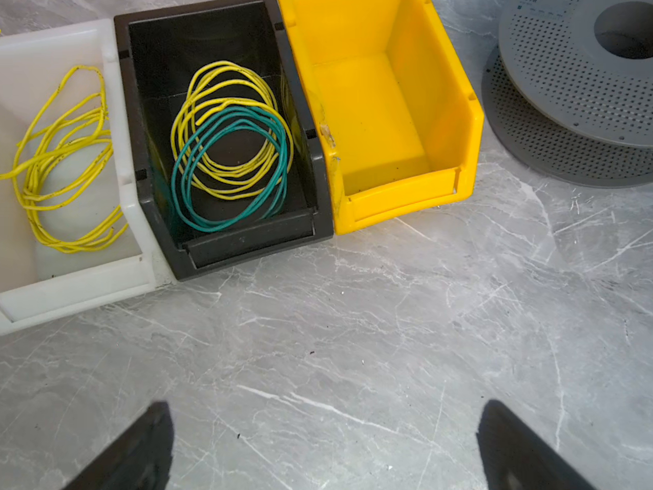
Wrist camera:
To approach the grey spool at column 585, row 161 from its side facing toward the gripper, should you come in from the right or left, in the camera's view? Return JSON.
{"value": "left"}

Relative to the grey spool, is steering to the left a move toward or away from it? Return JSON.
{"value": "away from"}

